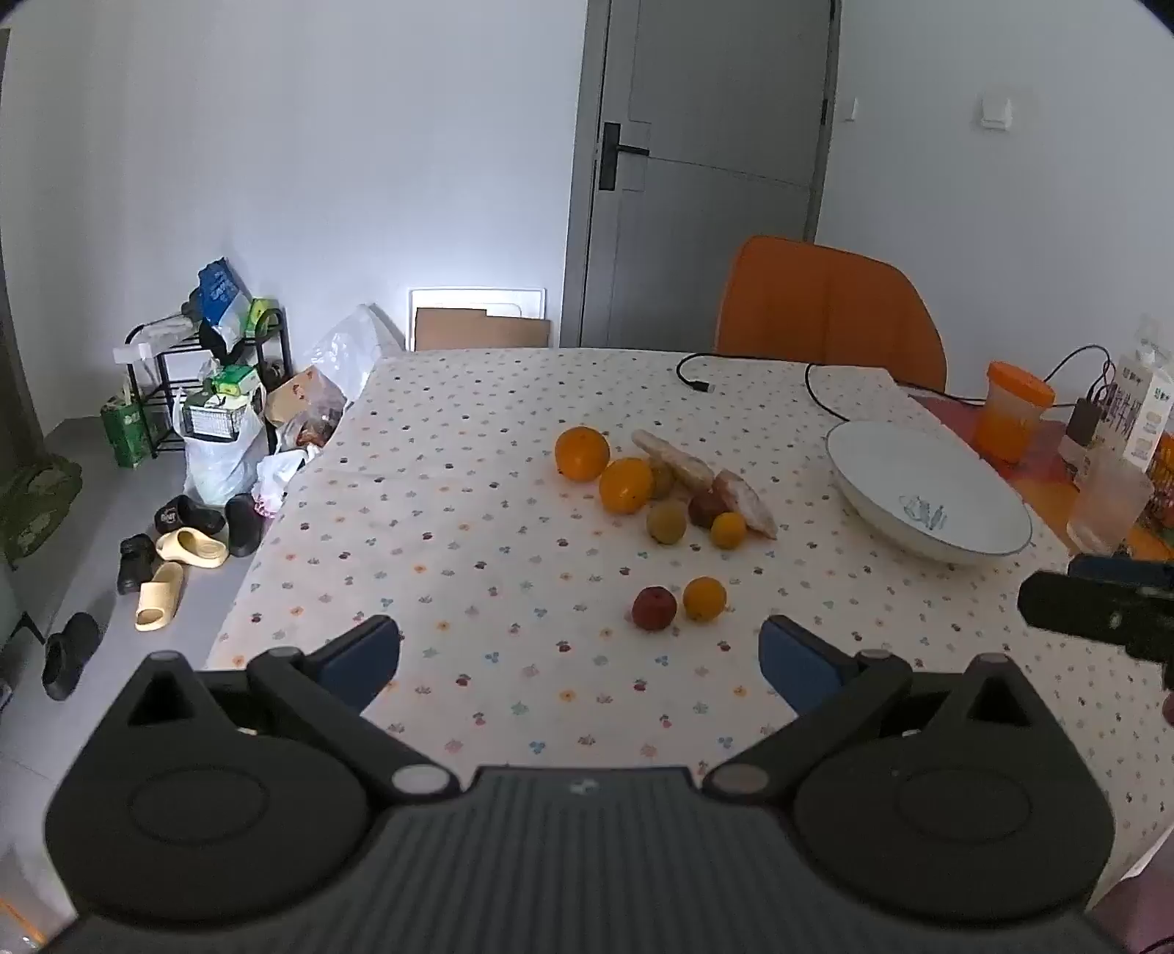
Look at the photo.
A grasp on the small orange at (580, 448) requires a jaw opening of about 4.2 cm.
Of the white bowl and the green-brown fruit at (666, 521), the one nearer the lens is the green-brown fruit.
